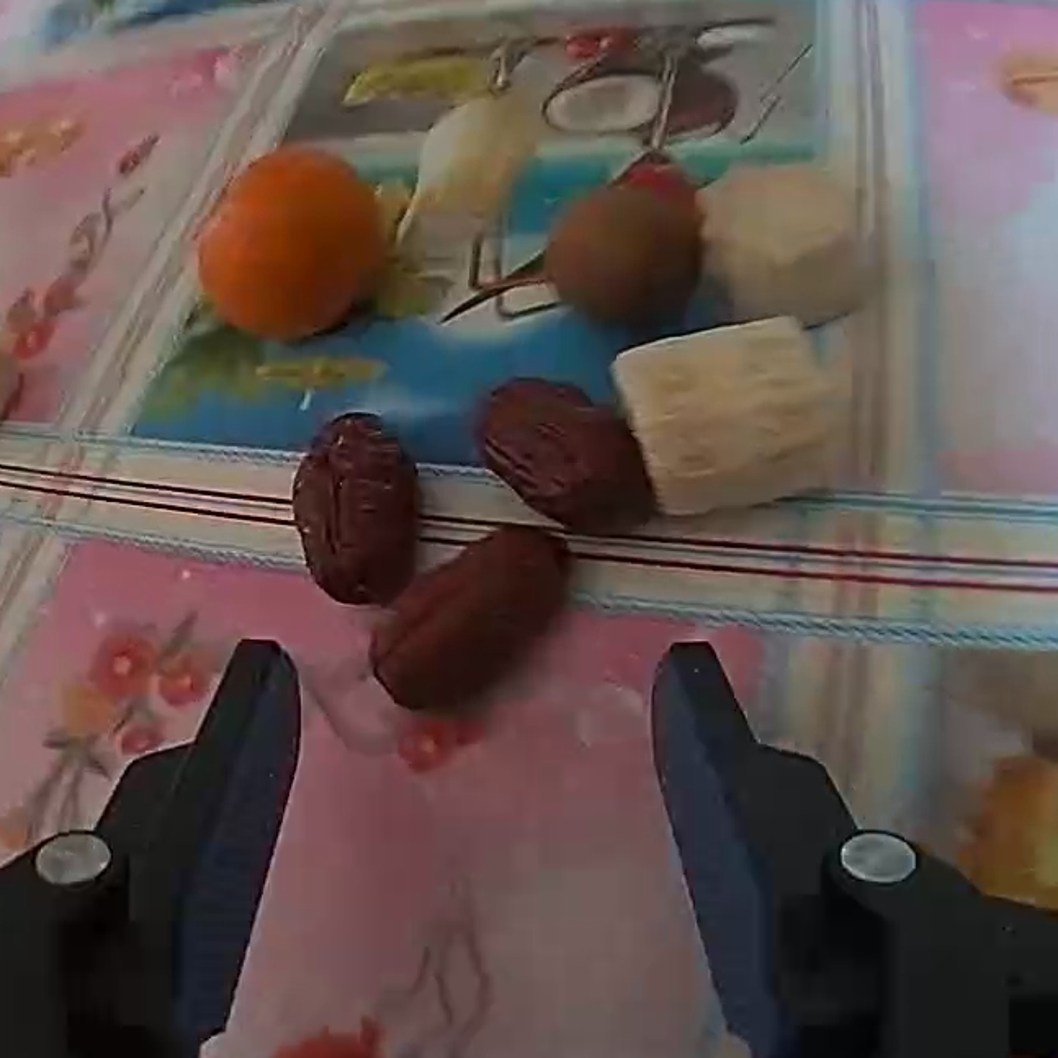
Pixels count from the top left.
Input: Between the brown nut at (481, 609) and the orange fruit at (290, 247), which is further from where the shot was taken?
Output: The orange fruit is deeper.
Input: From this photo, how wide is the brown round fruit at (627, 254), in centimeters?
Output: That'd be about 2.4 cm.
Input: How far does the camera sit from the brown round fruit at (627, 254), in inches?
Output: Maybe 5.9 in.
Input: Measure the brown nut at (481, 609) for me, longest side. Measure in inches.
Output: That's around 1.2 in.
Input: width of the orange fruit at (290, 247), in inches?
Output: I'd estimate 1.3 in.
